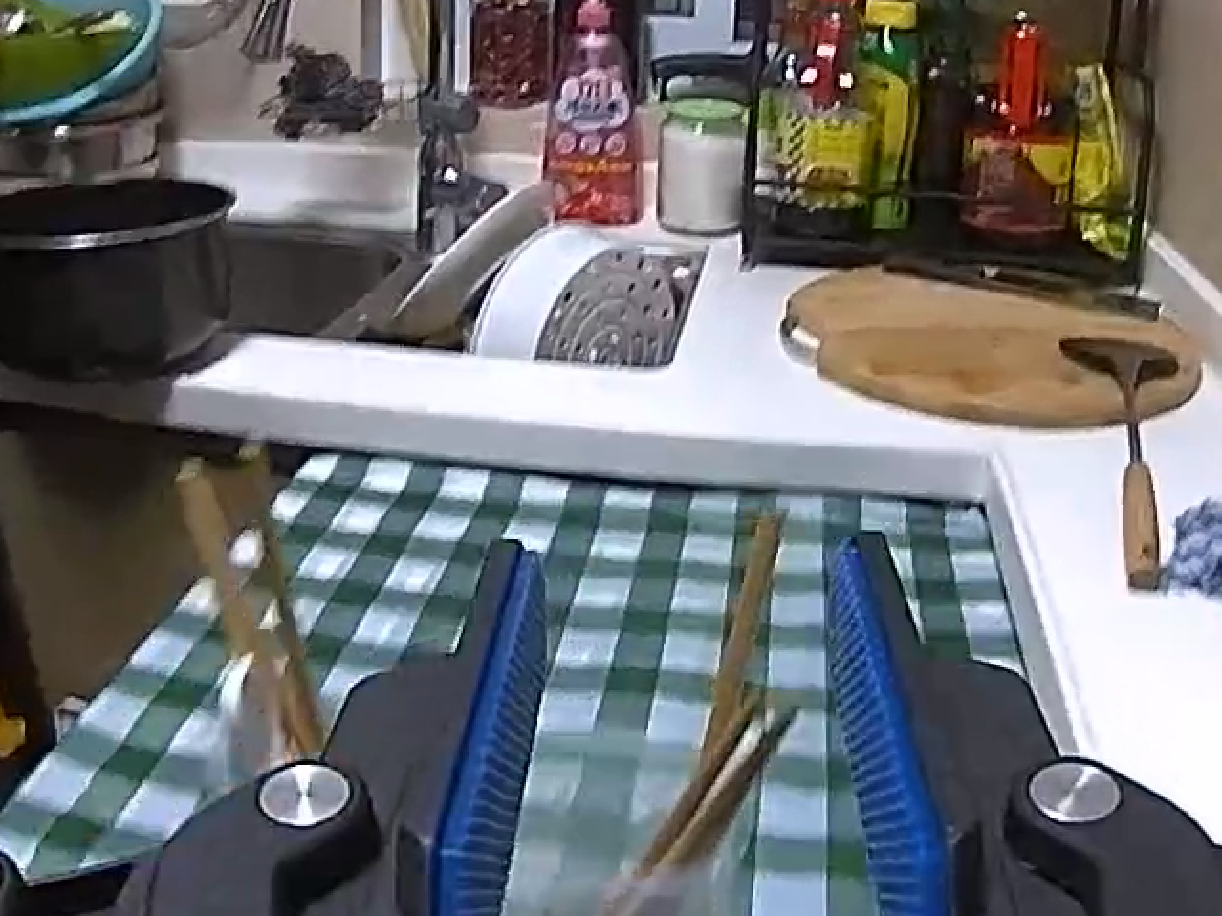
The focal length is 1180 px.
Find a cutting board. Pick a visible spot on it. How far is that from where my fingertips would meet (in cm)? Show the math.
Where the fingertips would meet: at (692, 613), depth ≈ 12.9 cm
Cutting board: at (890, 337), depth ≈ 91.9 cm
Forward = object depth − fingertip depth = 91.9 − 12.9 = 79.0 cm
Right of the fingertips ≈ 16.3 cm
Down from the fingertips ≈ 0.1 cm
Distance = √(forward² + right² + down²) = √(79.0² + 16.3² + 0.1²) = 80.7 cm
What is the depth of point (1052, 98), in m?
1.12
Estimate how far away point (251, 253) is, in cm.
119.1
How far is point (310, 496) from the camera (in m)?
0.76
